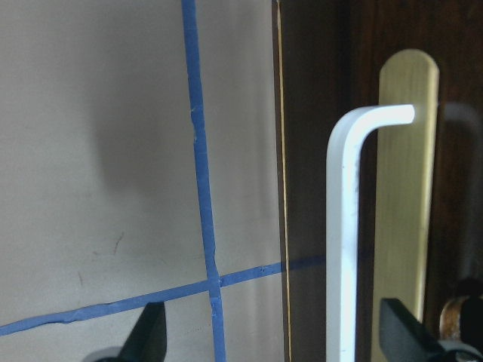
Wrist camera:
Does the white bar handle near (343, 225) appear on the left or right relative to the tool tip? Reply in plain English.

Relative to the gripper, the white bar handle near (343, 225) is on the right.

